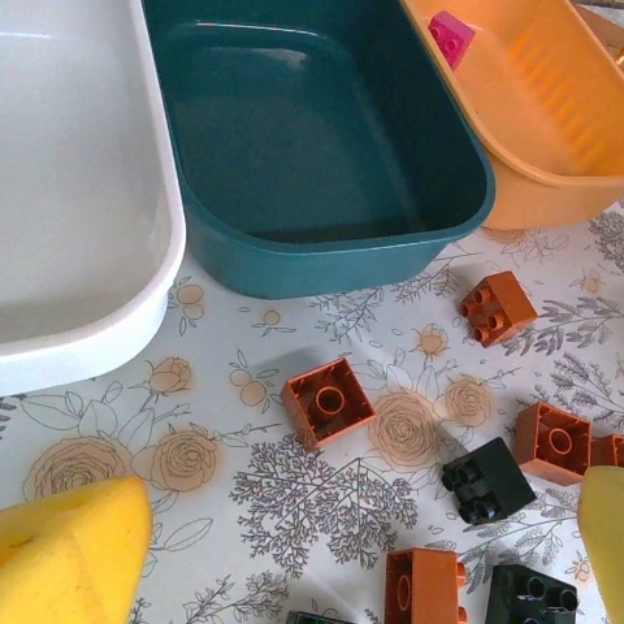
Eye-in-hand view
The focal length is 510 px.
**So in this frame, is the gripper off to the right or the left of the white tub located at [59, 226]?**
right

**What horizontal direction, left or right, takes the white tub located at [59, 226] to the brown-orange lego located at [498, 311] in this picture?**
right

